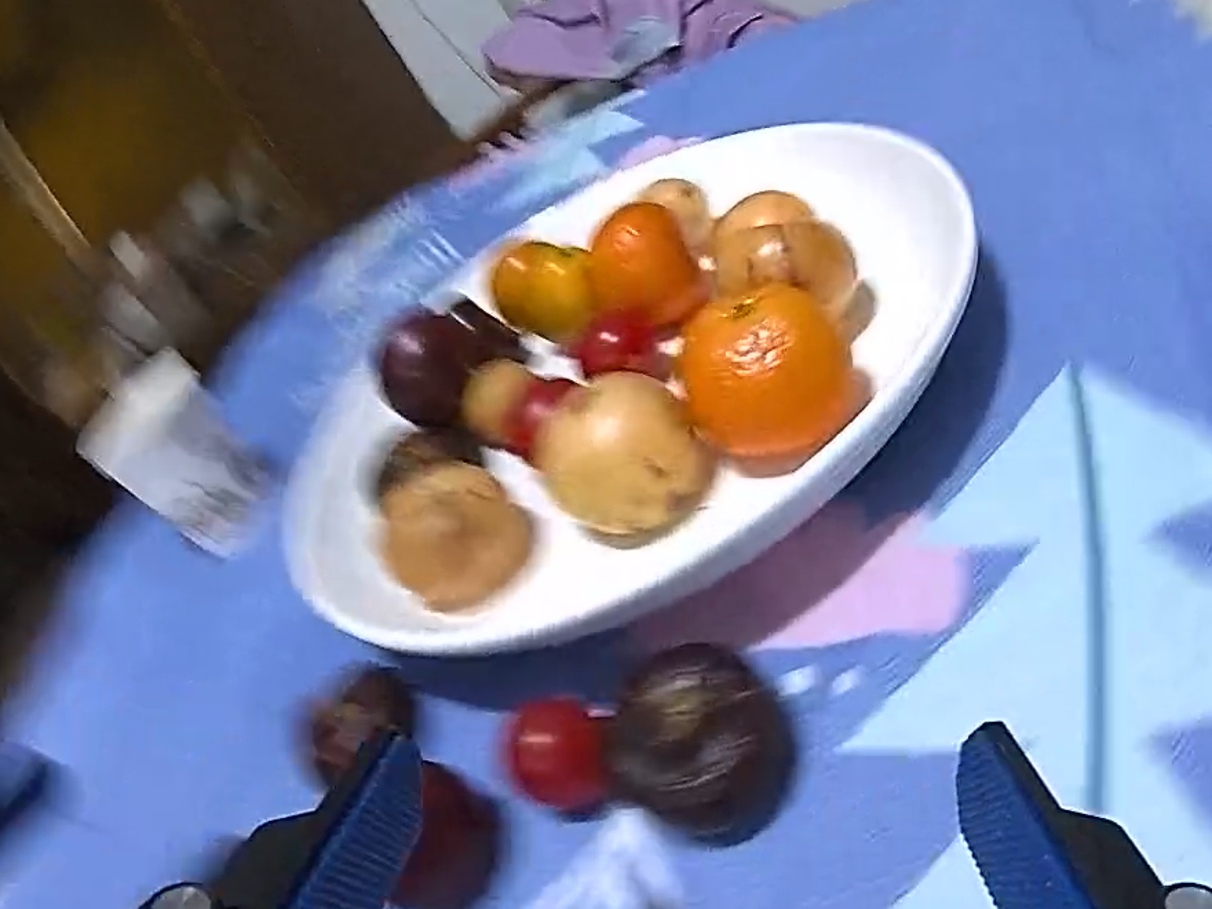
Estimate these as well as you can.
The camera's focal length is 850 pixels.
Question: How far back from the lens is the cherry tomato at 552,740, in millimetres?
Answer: approximately 186 millimetres

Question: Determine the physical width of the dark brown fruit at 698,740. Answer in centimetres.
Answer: approximately 4.1 centimetres

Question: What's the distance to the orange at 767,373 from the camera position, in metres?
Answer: approximately 0.209 metres

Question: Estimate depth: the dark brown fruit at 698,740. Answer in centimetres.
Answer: approximately 17.1 centimetres

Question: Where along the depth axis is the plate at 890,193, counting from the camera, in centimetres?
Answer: approximately 27.6 centimetres

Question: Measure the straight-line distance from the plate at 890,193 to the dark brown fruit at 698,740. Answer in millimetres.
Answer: approximately 202 millimetres

